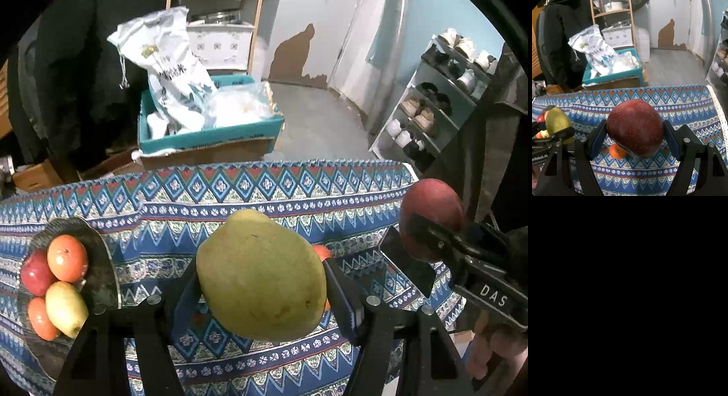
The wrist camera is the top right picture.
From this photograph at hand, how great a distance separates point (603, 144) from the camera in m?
0.257

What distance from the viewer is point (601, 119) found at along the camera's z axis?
309mm

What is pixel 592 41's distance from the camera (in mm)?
484

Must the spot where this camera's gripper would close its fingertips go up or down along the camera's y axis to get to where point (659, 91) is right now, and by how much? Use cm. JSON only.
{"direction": "up", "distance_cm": 5.9}

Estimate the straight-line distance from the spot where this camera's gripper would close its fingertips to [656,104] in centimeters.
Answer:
20.2

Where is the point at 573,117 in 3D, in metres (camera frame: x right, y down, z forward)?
(-0.215, 0.073, 0.302)

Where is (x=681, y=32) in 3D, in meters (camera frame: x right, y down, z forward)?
(0.859, -1.114, 1.109)

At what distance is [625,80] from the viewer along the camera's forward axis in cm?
52.1

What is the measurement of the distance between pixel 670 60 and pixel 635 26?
2.255 feet

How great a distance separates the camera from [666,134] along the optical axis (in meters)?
0.090

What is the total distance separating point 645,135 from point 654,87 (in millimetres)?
285

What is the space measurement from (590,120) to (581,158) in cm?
27.7

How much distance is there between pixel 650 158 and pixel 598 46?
2.144ft

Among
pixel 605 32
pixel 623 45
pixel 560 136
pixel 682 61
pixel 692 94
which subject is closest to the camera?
pixel 560 136

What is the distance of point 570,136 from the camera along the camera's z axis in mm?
128

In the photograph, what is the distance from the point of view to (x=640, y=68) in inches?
18.90

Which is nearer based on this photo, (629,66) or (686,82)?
(629,66)

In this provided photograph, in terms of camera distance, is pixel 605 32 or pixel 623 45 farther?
pixel 623 45

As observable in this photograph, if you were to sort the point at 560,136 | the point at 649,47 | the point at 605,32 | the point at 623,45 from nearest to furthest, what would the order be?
the point at 560,136 → the point at 605,32 → the point at 623,45 → the point at 649,47

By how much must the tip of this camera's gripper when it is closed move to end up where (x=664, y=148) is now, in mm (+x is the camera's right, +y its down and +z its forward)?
(89, 112, 99)

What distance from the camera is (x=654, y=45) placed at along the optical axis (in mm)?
1378

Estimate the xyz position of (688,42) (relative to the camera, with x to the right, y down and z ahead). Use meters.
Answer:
(1.043, -1.008, 1.219)

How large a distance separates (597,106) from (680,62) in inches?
49.48

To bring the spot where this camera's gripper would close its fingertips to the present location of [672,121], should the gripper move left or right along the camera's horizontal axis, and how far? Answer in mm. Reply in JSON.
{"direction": "right", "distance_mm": 130}

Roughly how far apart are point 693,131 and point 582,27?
84.9cm

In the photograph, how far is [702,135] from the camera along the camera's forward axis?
0.699 feet

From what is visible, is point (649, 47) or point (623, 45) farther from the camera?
point (649, 47)
